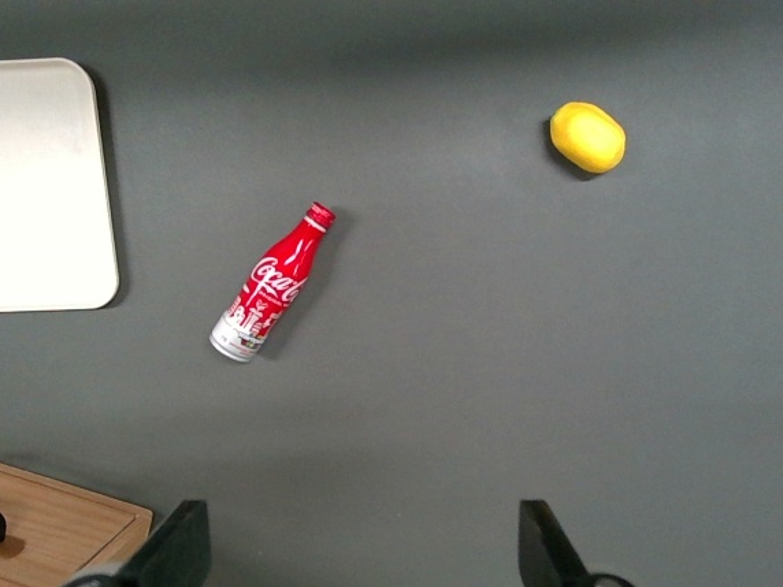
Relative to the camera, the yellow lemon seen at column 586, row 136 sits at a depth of 0.530 meters.
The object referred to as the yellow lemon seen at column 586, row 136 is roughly 0.084 meters long.
